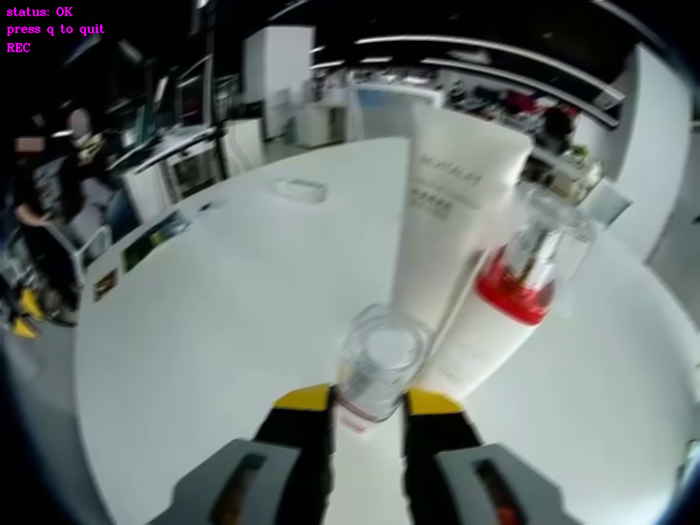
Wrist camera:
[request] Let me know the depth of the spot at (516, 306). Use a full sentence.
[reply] From where the picture was taken, the spot at (516, 306) is about 3.2 in away.
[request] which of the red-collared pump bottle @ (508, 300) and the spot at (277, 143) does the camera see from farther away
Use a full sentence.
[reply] Ranking the red-collared pump bottle @ (508, 300) and the spot at (277, 143) by depth, the farther comes out as the spot at (277, 143).
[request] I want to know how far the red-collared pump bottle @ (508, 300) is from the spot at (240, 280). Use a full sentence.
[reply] As the crow flies, the red-collared pump bottle @ (508, 300) to the spot at (240, 280) is 10.6 in.
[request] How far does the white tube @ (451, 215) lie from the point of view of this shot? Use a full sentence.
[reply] Relative to the camera, the white tube @ (451, 215) sits at a depth of 4.0 in.
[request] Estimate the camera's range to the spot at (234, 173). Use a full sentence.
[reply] The z-distance from the camera to the spot at (234, 173) is 68.6 in.
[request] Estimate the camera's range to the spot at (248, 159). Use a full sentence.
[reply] The picture puts the spot at (248, 159) at a depth of 70.0 in.
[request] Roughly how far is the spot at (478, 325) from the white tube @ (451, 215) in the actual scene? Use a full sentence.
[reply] Measured point to point, the spot at (478, 325) and the white tube @ (451, 215) are 2.1 in apart.
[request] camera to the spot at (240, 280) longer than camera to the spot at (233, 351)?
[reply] yep
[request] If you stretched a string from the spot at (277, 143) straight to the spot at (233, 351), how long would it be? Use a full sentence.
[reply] The segment joining the spot at (277, 143) and the spot at (233, 351) has a length of 171.2 in.
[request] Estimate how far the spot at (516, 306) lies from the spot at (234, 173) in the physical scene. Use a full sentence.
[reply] Taking depth into account, the spot at (234, 173) and the spot at (516, 306) are 82.8 in apart.
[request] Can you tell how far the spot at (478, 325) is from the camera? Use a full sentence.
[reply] The estimated depth of the spot at (478, 325) from the camera is 3.9 in.
